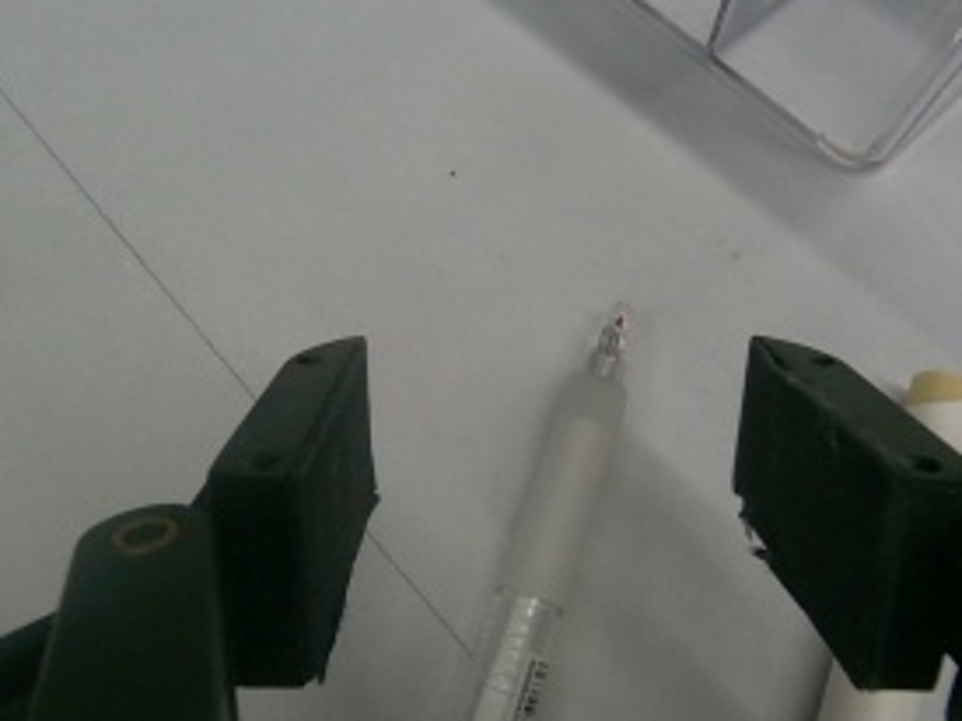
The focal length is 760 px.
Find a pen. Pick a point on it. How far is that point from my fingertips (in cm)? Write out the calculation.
Where the fingertips would meet: at (548, 396), depth ≈ 11.2 cm
Pen: at (554, 512), depth ≈ 12.7 cm
Ahead = object depth - fingertip depth = 12.7 - 11.2 = 1.5 cm
Right of the fingertips ≈ 0.2 cm
Down from the fingertips ≈ 2.0 cm
Distance = √(ahead² + right² + down²) = √(1.5² + 0.2² + 2.0²) = 2.5 cm
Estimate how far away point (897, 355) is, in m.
0.14
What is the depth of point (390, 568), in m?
0.13
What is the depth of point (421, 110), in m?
0.16
